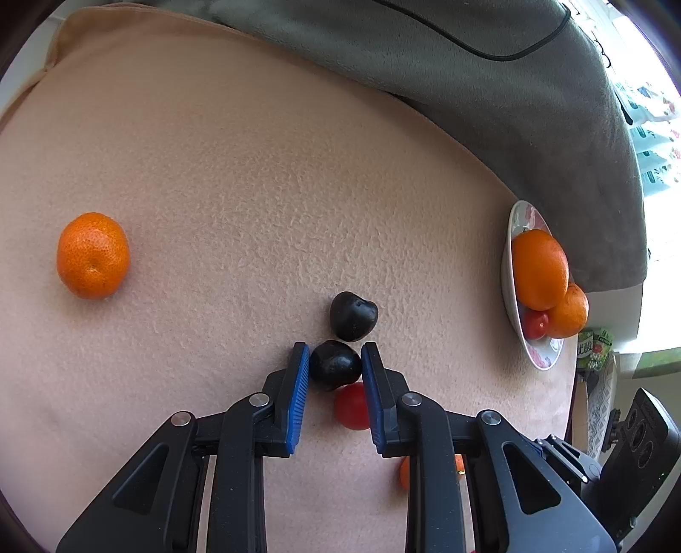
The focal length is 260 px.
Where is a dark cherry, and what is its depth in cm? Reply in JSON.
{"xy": [353, 315], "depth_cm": 12.2}
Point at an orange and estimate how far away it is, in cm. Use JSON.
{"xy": [540, 262], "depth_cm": 17.0}
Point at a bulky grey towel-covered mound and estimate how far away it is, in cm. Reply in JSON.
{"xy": [505, 118], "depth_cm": 14.0}
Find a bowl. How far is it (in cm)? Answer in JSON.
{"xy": [545, 350], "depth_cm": 20.9}
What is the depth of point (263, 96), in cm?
13.5
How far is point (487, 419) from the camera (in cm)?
6.3
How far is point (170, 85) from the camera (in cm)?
10.7
